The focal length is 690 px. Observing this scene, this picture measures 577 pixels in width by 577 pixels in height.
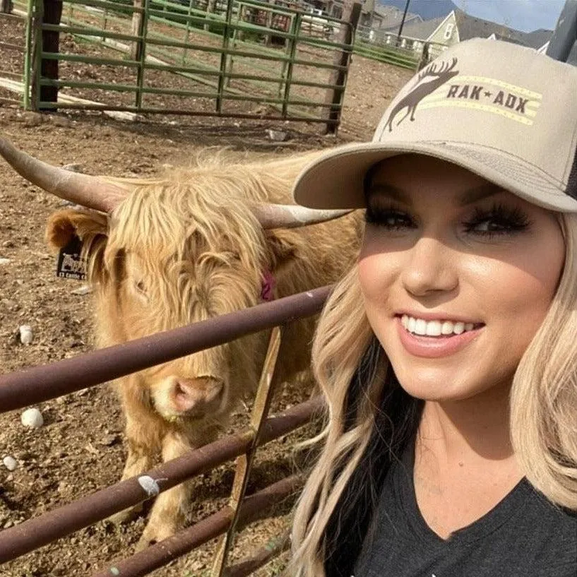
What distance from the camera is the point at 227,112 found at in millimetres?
12164

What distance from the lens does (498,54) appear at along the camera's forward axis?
1257 millimetres

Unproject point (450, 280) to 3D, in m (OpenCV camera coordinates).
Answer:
(0.30, -0.01, 1.27)

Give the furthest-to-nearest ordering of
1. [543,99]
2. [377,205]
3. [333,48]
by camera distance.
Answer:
1. [333,48]
2. [377,205]
3. [543,99]

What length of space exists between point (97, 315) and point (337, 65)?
1029cm

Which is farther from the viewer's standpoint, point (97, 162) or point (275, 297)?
point (97, 162)

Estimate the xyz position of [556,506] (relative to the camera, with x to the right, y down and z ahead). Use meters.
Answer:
(0.47, 0.39, 1.23)

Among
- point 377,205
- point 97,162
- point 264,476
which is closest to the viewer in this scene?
point 377,205

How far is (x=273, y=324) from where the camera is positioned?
2051 mm

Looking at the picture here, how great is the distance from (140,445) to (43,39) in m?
7.32

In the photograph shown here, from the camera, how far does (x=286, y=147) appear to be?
11.3 meters

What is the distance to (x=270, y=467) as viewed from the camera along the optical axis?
4090 millimetres

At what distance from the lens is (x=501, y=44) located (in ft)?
4.22

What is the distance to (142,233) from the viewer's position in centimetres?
321

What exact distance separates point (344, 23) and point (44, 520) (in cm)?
1236

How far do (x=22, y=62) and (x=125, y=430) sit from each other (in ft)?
32.9

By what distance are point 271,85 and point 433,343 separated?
15494 mm

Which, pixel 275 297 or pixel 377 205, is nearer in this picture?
pixel 377 205

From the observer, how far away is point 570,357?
1.27 meters

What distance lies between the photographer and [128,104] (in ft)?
37.8

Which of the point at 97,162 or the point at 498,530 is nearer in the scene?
the point at 498,530

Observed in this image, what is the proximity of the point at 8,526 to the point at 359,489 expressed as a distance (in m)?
2.17

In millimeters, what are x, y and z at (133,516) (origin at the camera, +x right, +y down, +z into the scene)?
(-797, 1176, 3578)
